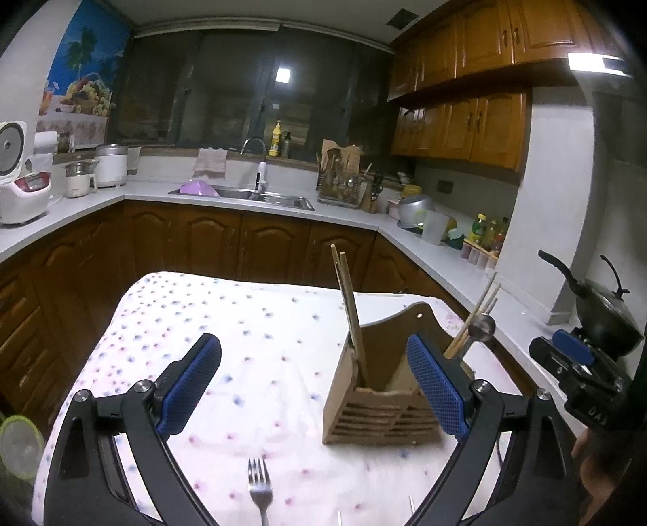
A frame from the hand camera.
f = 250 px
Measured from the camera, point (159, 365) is 0.30 metres away.
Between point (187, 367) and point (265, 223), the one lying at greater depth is point (265, 223).
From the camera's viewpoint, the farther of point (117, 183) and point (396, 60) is point (396, 60).
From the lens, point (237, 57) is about 1.38 metres away.
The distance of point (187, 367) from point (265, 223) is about 1.19 metres.
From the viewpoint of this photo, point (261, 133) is 1.66 metres away.
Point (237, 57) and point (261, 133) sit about 0.73 metres from each other.
